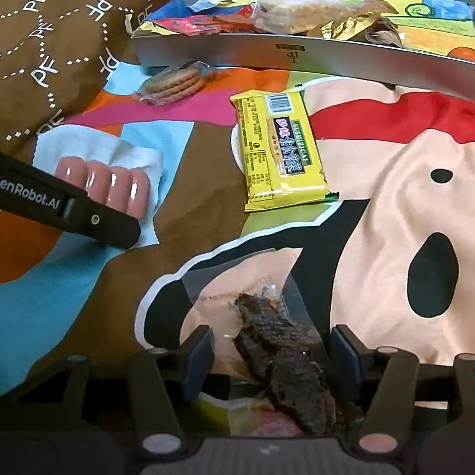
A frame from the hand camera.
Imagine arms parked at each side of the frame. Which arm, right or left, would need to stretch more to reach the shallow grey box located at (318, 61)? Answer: left
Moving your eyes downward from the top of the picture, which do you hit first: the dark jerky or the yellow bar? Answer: the yellow bar
